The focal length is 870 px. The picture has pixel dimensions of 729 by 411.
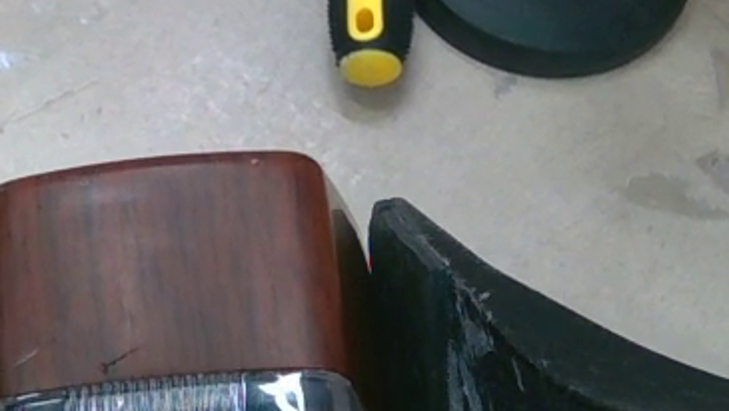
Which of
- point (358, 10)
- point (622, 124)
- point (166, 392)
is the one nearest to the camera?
point (166, 392)

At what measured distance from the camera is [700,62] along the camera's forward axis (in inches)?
13.03

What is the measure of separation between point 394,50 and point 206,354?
8.74 inches

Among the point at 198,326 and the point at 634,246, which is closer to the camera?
the point at 198,326

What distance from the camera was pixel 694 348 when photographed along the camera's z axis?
29.5 centimetres

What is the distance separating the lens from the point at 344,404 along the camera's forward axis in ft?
0.286

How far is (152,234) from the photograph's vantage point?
0.285 ft

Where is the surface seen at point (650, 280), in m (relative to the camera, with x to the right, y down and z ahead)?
(0.090, 0.023, 0.302)

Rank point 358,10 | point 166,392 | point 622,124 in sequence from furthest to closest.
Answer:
point 622,124 → point 358,10 → point 166,392

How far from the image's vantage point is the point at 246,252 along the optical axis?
0.288ft

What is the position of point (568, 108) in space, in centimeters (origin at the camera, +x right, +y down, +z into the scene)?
(7.0, -3.5, 32.1)

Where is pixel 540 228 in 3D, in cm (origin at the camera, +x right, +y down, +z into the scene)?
(5.7, 0.7, 30.5)

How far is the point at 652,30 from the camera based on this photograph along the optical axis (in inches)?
12.64

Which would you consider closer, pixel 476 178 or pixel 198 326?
pixel 198 326

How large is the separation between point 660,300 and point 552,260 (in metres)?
0.035

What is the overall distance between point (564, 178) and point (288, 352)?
23.9 centimetres

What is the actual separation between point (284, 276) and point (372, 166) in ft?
0.723

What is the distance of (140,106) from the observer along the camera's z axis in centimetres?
30.8

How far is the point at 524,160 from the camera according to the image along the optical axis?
312mm

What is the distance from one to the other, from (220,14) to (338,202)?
0.232 metres

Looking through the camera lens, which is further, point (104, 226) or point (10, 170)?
point (10, 170)

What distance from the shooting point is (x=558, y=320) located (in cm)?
9.9
